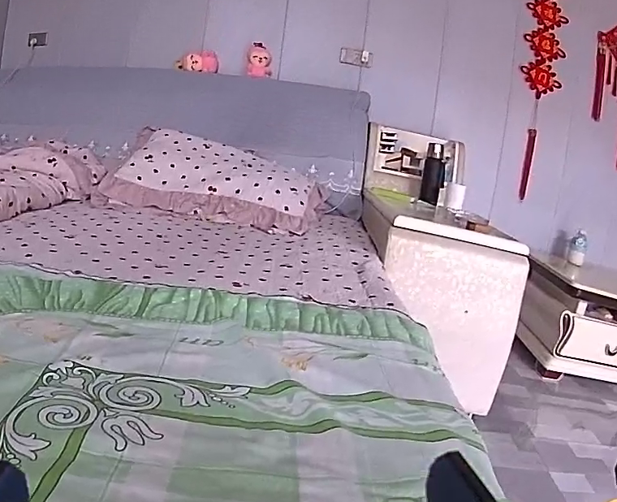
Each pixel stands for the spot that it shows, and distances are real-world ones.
Pixel (226, 172) lies at a distance from pixel (423, 19) of about 1.4 metres.
In camera coordinates, pixel (308, 35) has a depth of 2.4 metres.
In this image, the depth of pixel (218, 350) is roughly 0.7 metres.
Measured from the camera, the farther of pixel (419, 447) and pixel (423, 19) is pixel (423, 19).
From the look of it, pixel (551, 338) is 2.1 metres from the camera.
The picture puts pixel (226, 172) at a depth of 1.8 metres.
